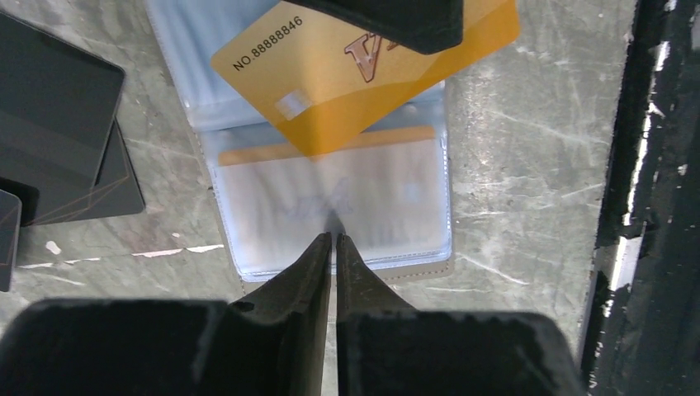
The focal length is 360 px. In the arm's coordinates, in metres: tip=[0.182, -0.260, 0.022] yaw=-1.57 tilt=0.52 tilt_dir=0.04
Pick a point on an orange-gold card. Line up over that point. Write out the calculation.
Orange-gold card: pixel (324, 76)
Going straight down, the gripper lands at: (336, 227)
Offset right in the picture ≈ -0.002 m
Offset up in the picture ≈ 0.066 m
Picture right, in the arm's axes = (cos(yaw), sin(yaw)) = (cos(-1.57), sin(-1.57)) = (0.001, -1.000)
Picture up, in the arm's axes = (-sin(yaw), cos(yaw)) = (1.000, 0.001)
Move = offset right × picture right + offset up × picture up = -0.002 × (0.001, -1.000) + 0.066 × (1.000, 0.001) = (0.066, 0.002) m
New position = tip + move = (0.182, -0.260) + (0.066, 0.002) = (0.248, -0.258) m
Length of the move = √(0.066² + 0.002²) = 0.066 m
Already lined up (within 0.02 m)? 0.066 ≥ 0.02, so no
